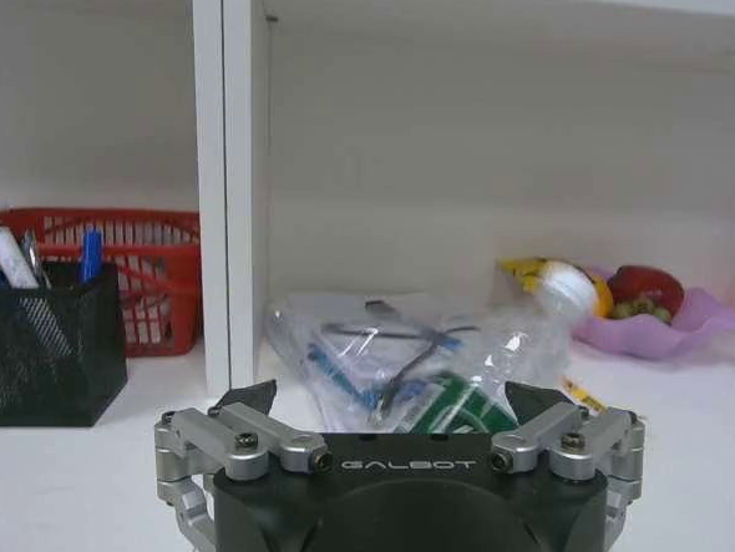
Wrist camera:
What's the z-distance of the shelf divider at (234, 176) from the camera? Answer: approx. 35.5 centimeters
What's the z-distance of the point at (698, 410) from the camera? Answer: approx. 43.5 centimeters
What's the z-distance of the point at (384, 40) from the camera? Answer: approx. 55.7 centimeters
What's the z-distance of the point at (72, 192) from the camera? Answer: approx. 56.0 centimeters
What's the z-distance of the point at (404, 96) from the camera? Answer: approx. 58.1 centimeters
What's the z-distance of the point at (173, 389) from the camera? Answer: approx. 41.6 centimeters
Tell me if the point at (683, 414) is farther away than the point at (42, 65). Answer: no
